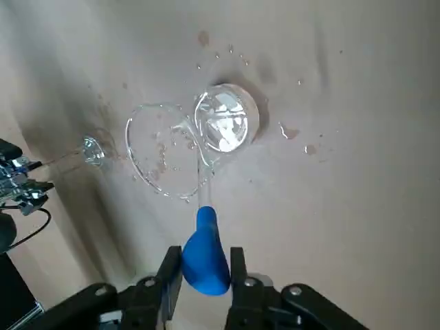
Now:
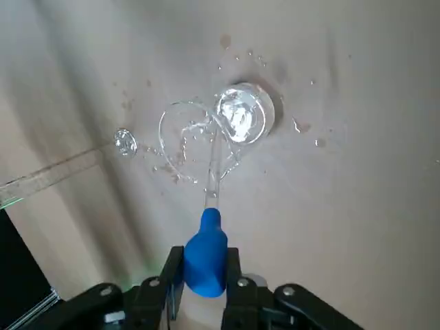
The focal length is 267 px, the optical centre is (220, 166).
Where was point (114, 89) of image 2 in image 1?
[89, 92]
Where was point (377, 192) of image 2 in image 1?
[372, 203]
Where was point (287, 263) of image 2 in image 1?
[277, 278]
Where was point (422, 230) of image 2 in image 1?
[423, 245]
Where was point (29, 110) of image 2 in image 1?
[3, 115]
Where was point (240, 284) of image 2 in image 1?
on the gripper
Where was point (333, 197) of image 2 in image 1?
[325, 209]
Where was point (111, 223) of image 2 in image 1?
[92, 234]
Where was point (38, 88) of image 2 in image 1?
[10, 91]
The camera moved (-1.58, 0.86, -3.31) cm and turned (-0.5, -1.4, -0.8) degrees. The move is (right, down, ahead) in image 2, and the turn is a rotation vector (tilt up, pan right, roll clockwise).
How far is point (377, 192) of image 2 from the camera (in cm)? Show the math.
In image 1: (372, 203)
Lens distortion: small
Corrected for the turn = (372, 203) rotated by (0.5, 1.4, 0.8) degrees = (380, 203)
Shift in y = 203 - 192 = 11 px
Pixels from centre = 203 - 166 = 37 px
Depth = (focal length * move down - pixels from centre * move ahead) / shift = (267 * 0.86 - 37 * (-3.31)) / 11 = (229.62 - (-122.47)) / 11 = 352.09 / 11 = 32.0 cm
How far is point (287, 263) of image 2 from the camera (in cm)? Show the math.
In image 1: (277, 278)
Lens distortion: small
Corrected for the turn = (277, 278) rotated by (0.5, 1.4, 0.8) degrees = (282, 277)
Shift in y = 277 - 263 = 14 px
Pixels from centre = 277 - 166 = 111 px
Depth = (focal length * move down - pixels from centre * move ahead) / shift = (267 * 0.86 - 111 * (-3.31)) / 14 = (229.62 - (-367.41)) / 14 = 597.03 / 14 = 42.6 cm
